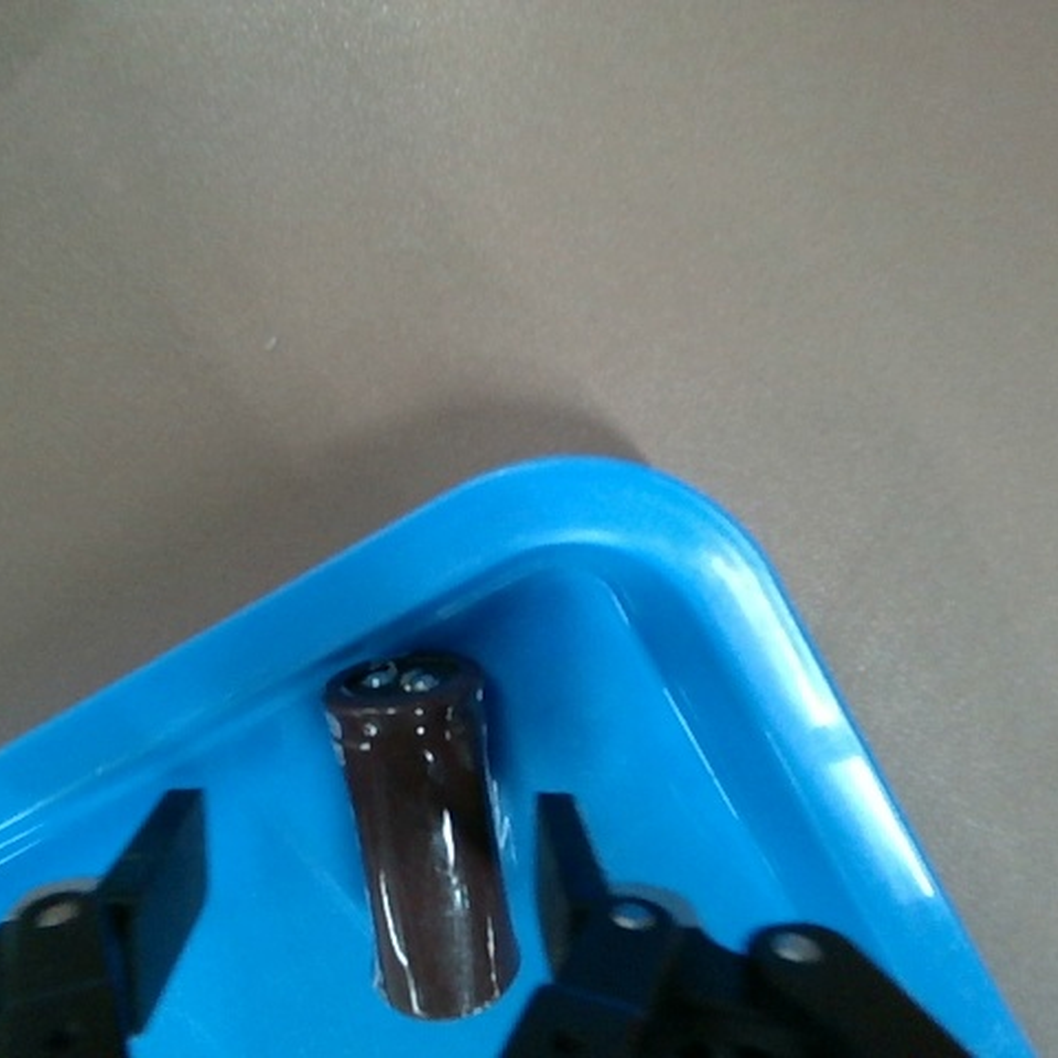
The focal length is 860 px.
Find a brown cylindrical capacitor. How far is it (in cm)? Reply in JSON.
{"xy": [406, 715], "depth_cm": 14.2}
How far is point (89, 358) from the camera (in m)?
0.166
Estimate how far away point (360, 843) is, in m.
0.152
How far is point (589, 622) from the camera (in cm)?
16.5
